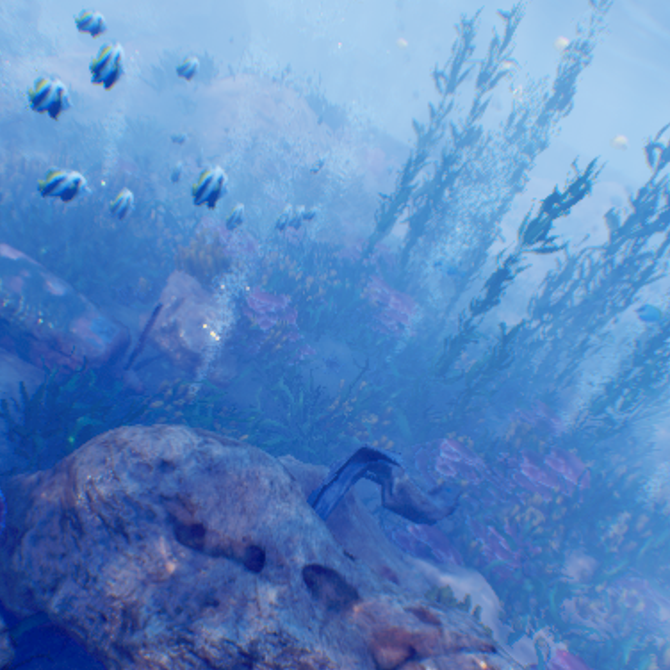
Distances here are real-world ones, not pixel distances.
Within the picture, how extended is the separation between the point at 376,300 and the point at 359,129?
53.9ft

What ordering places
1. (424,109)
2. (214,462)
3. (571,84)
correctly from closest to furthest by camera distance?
(214,462) → (571,84) → (424,109)

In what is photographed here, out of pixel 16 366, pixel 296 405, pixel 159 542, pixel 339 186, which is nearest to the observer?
pixel 159 542

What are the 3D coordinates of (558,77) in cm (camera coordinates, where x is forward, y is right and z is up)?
(1557, 548, 622)

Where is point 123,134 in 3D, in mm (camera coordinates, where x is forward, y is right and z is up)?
(19449, -6987, 6419)

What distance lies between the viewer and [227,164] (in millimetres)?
21736

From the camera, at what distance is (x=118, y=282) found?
11.9 meters

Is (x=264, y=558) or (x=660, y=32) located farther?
(x=660, y=32)

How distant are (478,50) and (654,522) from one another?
42.6m

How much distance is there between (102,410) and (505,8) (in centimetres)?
4920

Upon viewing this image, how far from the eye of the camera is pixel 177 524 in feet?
18.4

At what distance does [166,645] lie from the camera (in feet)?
15.6

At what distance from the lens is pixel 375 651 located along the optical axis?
4.91 metres

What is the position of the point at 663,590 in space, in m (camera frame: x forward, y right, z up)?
(10.37, 6.08, -4.79)

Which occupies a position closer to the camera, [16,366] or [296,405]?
[16,366]

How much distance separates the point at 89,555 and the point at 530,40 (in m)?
61.0

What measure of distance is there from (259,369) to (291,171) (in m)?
12.5

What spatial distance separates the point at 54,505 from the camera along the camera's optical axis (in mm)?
5747

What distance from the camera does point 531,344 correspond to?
15274 mm

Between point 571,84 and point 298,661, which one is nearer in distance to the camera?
point 298,661

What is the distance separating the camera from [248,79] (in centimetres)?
2372

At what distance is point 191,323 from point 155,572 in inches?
236

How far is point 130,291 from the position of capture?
37.6ft
